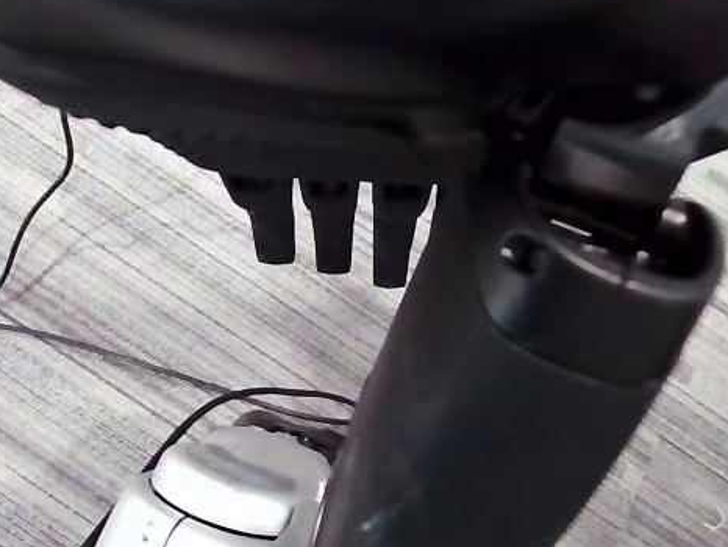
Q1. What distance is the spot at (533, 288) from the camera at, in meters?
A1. 0.060

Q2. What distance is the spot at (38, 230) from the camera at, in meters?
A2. 0.634

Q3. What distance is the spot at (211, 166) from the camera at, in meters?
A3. 0.075

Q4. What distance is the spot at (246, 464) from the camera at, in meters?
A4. 0.278

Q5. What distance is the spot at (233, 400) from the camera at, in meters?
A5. 0.598

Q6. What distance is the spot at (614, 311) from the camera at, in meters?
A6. 0.059

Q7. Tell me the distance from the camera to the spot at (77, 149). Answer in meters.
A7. 0.672

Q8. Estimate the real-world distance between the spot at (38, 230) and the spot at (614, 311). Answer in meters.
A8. 0.730

